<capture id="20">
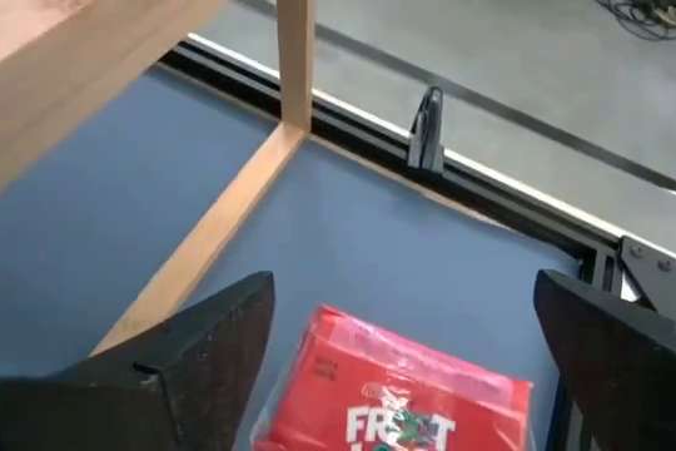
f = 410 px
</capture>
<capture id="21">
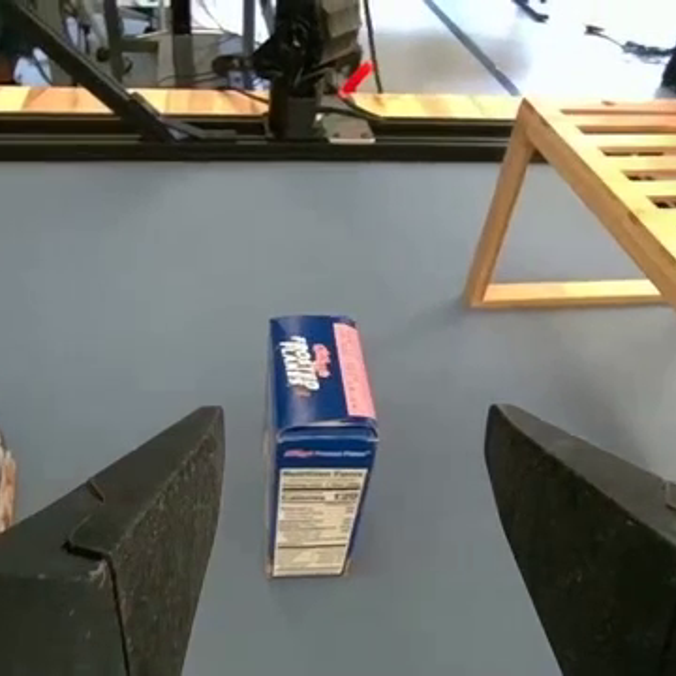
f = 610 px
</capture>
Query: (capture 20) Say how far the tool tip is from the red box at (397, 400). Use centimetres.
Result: About 3.1cm
